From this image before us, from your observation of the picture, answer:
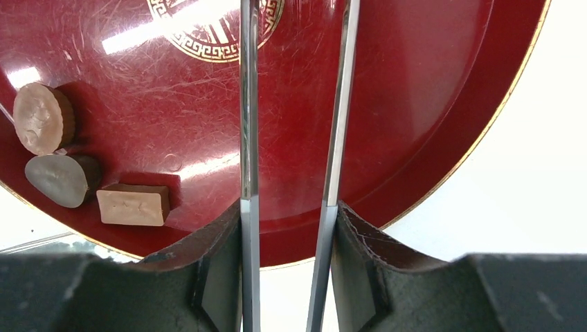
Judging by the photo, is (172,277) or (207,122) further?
(207,122)

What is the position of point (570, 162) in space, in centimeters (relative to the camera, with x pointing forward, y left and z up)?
(17.9, -16.7, 0.3)

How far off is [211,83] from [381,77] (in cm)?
9.3

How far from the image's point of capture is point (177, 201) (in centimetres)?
18.5

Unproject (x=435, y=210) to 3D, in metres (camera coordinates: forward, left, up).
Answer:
(0.190, -0.091, -0.028)

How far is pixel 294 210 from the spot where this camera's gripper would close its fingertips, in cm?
4.0

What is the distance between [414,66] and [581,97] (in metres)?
0.10

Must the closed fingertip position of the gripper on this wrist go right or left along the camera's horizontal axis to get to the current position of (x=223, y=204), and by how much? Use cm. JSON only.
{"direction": "left", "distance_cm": 4.1}

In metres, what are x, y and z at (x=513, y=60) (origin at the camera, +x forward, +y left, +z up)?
(0.139, -0.104, 0.050)

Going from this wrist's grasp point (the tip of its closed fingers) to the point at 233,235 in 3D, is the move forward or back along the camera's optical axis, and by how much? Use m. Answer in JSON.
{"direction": "back", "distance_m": 0.054}

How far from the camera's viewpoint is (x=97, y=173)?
17.3 centimetres

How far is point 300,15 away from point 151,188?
0.13 m

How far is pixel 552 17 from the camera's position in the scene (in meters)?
0.15

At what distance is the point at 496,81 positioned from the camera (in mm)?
146

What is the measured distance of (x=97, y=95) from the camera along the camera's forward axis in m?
0.17

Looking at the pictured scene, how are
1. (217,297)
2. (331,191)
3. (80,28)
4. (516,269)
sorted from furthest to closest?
1. (80,28)
2. (331,191)
3. (217,297)
4. (516,269)

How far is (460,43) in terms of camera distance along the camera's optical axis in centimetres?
15.6

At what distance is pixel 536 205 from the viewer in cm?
18.8

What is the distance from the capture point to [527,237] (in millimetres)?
195

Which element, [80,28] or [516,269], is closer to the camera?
[516,269]

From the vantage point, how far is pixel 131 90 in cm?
16.5

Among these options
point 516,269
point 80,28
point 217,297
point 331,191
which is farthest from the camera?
point 80,28

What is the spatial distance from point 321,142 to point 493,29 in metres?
0.10

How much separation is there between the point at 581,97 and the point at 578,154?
3.5 centimetres

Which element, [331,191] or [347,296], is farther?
[331,191]

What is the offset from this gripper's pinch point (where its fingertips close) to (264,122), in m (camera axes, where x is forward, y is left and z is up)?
(0.021, 0.014, 0.042)

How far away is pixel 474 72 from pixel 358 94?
2.41 inches
